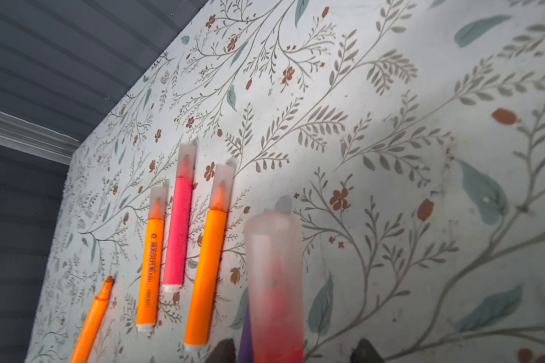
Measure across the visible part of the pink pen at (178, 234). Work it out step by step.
Real span: about 13.3 cm
Edges: (172, 292), (189, 144)
Span in pixels = sqrt((189 - 172)^2 + (292 - 144)^2) = 149 px
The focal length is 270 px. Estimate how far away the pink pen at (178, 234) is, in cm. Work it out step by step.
Distance = focal length * real span / span in pixels = 270 * 13.3 / 149 = 24.1 cm
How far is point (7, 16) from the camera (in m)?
0.384
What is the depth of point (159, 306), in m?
0.249
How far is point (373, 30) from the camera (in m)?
0.172
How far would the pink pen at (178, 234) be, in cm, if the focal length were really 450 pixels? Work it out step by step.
Distance = focal length * real span / span in pixels = 450 * 13.3 / 149 = 40.2 cm
